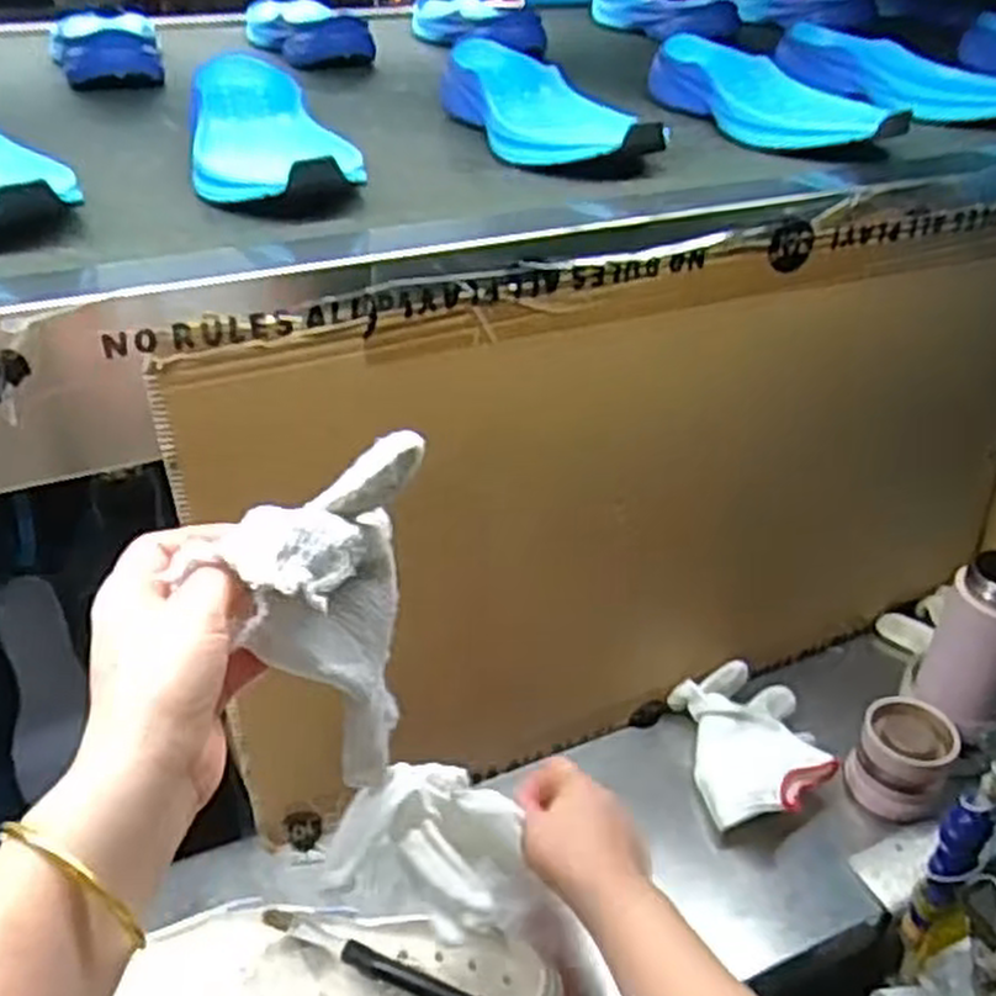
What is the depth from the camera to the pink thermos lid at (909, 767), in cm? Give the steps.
Opposite edges: (923, 701), (873, 815)
Real size across the view ≈ 9.3 cm
Size in the image = √((923 - 873)² + (815 - 701)²) = 124 px
Focal length ≈ 970 px
Depth = focal length · real size / size in the image = 970 · 9.3 / 124 = 72.8 cm
